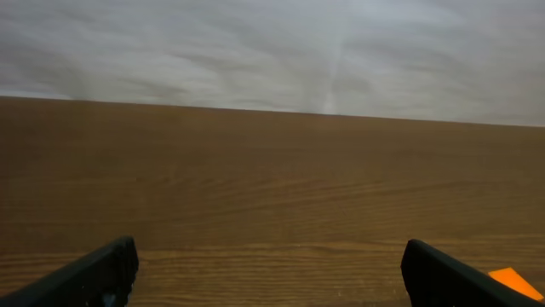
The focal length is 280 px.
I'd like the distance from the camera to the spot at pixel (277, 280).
27.6 cm

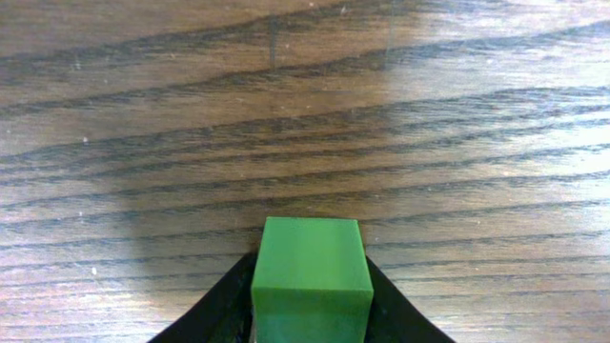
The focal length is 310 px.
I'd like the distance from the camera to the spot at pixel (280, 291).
6.6 cm

